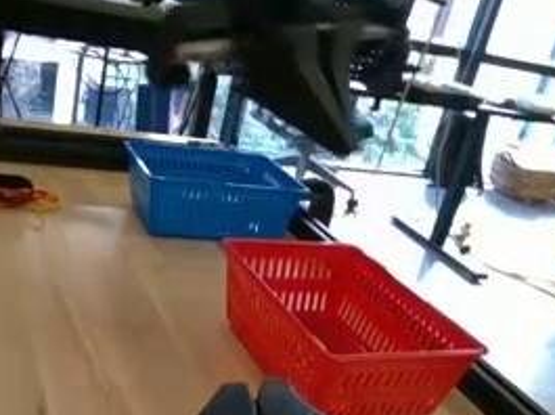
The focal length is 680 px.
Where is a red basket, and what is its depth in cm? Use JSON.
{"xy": [384, 376], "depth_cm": 36.8}
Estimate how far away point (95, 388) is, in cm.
38.1
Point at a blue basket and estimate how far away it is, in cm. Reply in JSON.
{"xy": [208, 191], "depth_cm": 58.6}
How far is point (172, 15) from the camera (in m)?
0.36
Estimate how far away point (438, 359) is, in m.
0.37
